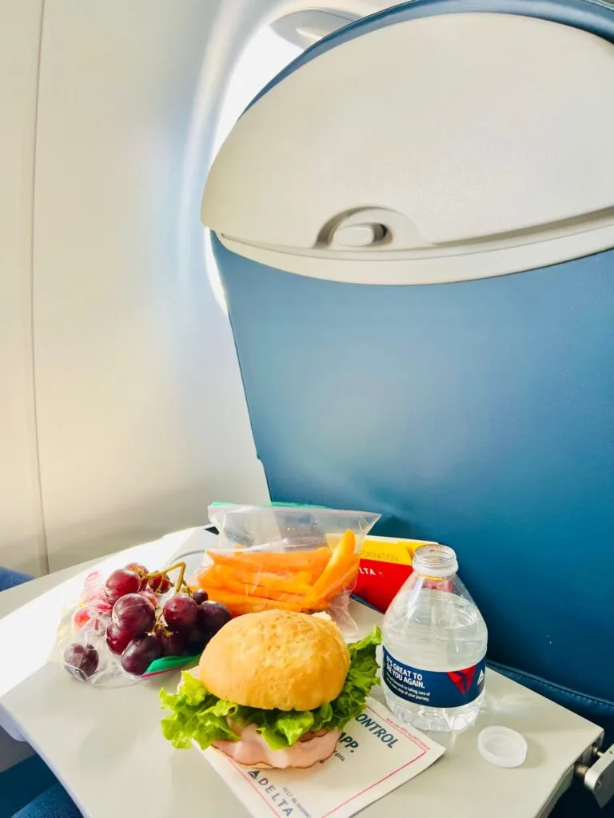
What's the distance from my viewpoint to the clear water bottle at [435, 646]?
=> 0.658 m.
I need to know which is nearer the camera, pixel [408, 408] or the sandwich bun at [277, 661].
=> The sandwich bun at [277, 661].
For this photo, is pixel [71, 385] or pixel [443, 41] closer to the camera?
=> Pixel [443, 41].
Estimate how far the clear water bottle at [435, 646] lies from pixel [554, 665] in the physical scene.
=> 0.106 m.
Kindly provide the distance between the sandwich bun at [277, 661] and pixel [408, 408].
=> 0.235 m.
